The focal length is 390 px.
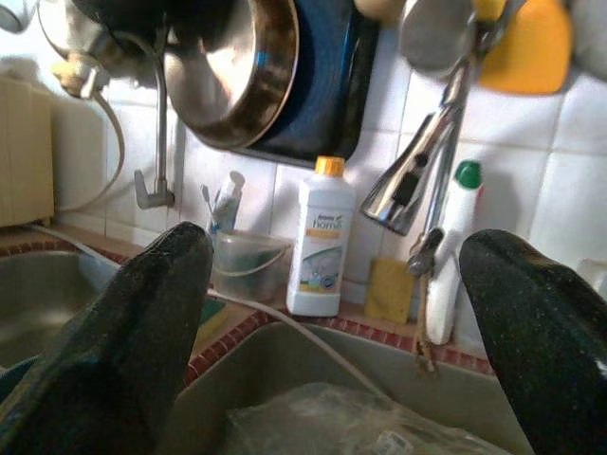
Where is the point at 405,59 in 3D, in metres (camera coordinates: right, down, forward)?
(0.130, -0.205, 0.483)

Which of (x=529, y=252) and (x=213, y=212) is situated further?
(x=213, y=212)

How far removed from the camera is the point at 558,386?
0.213 ft

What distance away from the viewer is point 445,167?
490mm

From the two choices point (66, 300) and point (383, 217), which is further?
point (66, 300)

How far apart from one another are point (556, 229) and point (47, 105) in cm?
89.9

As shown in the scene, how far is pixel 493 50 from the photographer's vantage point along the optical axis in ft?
1.54

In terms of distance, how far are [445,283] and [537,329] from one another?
1.463 feet

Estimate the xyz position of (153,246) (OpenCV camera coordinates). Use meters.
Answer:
(-0.032, 0.005, 0.083)

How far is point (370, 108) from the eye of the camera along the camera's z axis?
55.9 cm

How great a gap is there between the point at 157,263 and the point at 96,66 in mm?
522

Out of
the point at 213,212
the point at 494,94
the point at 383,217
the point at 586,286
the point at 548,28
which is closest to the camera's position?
the point at 586,286

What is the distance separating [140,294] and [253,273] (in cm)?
47.4

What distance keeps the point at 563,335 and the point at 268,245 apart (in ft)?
1.61

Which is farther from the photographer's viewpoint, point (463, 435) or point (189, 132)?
point (189, 132)

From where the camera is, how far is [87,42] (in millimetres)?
581

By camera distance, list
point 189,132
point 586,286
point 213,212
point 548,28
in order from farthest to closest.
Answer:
point 189,132 → point 213,212 → point 548,28 → point 586,286

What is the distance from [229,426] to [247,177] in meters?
0.37

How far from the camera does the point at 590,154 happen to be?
1.541 ft

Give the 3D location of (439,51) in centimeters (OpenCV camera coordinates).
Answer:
(16.4, -20.3, 45.7)

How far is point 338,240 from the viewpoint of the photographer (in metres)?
0.52

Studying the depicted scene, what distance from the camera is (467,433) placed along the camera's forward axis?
443 millimetres

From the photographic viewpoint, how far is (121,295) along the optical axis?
0.217ft
